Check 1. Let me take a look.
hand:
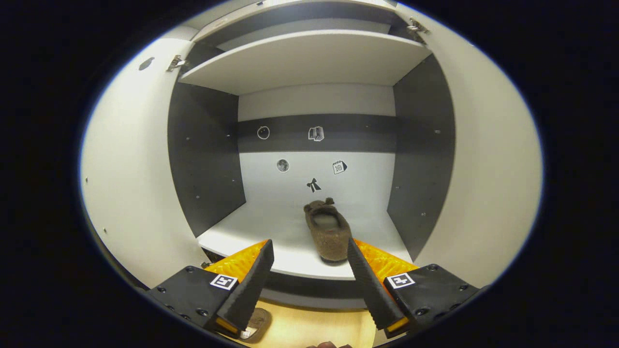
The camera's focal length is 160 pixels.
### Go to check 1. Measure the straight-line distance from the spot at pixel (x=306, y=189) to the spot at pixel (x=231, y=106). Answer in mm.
About 395 mm apart.

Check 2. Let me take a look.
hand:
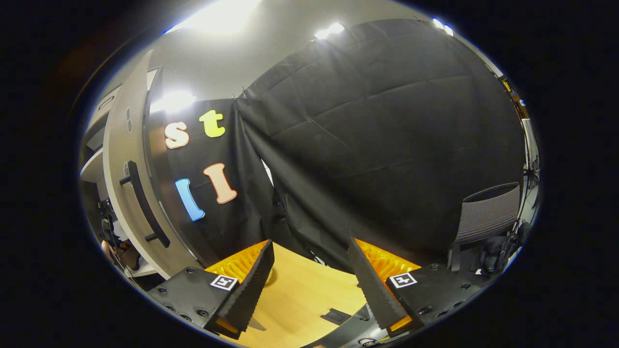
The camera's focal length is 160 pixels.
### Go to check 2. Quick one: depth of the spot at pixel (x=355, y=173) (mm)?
Depth: 677 mm.

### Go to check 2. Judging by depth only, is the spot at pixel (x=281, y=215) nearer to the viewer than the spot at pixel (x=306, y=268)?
no

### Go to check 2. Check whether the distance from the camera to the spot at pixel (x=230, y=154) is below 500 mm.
no

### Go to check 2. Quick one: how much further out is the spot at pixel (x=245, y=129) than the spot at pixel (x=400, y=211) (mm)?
Around 582 mm deeper.

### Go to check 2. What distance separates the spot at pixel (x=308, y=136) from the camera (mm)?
Depth: 771 mm.

